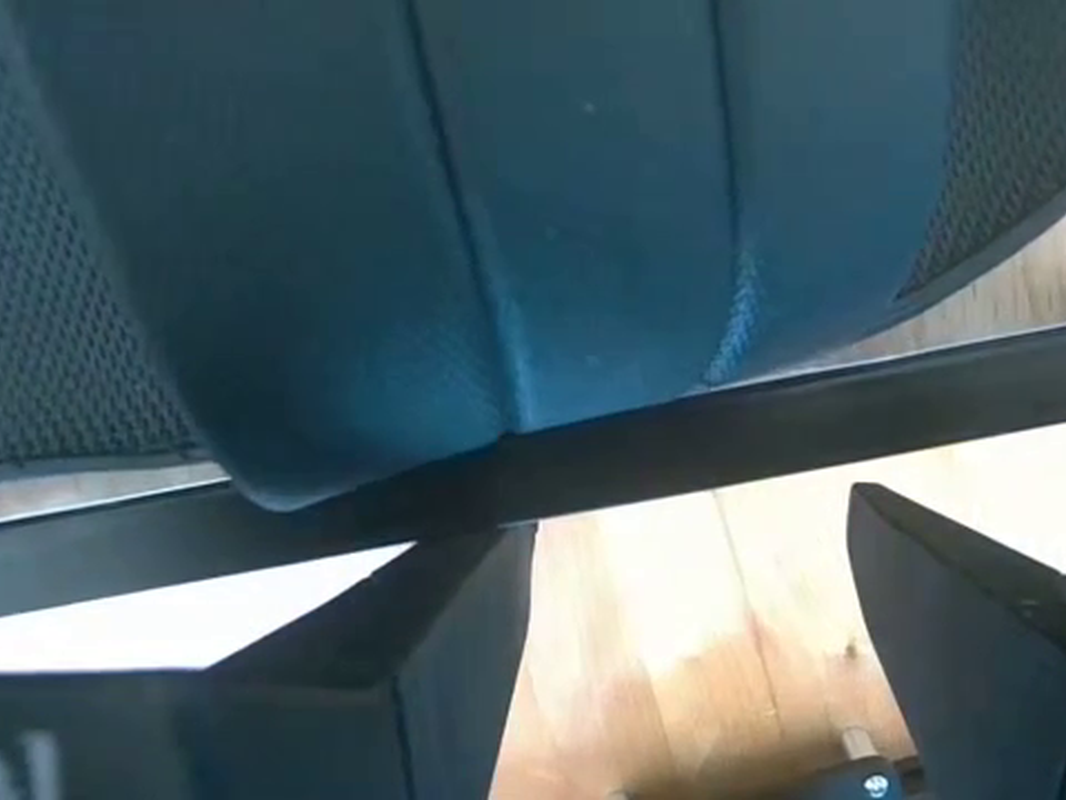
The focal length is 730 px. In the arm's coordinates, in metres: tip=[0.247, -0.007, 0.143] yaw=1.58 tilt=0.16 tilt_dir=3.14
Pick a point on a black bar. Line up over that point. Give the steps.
Black bar: at (820, 412)
Going straight down, the gripper lands at: (665, 363)
Error right in the image ≈ 0.012 m
Error up in the image ≈ 0.020 m (measured in the arm's xy plane; from this camera angle, the point appears below the landing spot)
Image right, in the arm's axes = (cos(yaw), sin(yaw)) = (cos(1.58), sin(1.58)) = (-0.009, 1.000)
Image up, in the arm's axes = (-sin(yaw), cos(yaw)) = (-1.000, -0.009)
Move = error right × image right + error up × image up = 0.012 × (-0.009, 1.000) + 0.020 × (-1.000, -0.009) = (-0.020, 0.012) m
Target = tip + move = (0.247, -0.007) + (-0.020, 0.012) = (0.227, 0.005) m
Distance to move = √((-0.020)² + 0.012²) = 0.023 m
Already lined up (within 0.02 m)? 0.023 ≥ 0.02, so no
